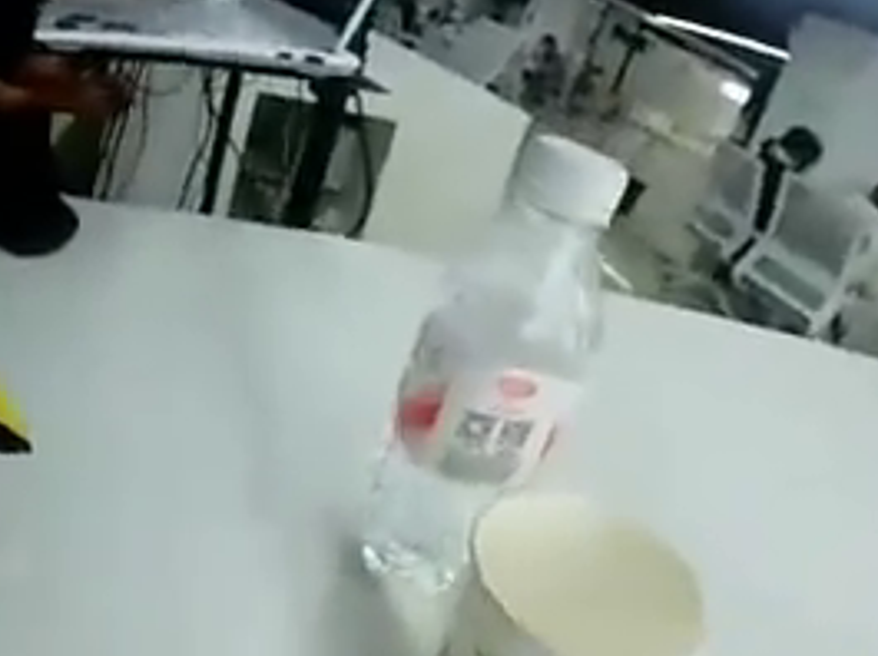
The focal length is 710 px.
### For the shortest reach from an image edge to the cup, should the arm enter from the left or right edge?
Right

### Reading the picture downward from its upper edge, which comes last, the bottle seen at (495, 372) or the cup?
The cup

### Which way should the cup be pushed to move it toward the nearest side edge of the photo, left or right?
Right

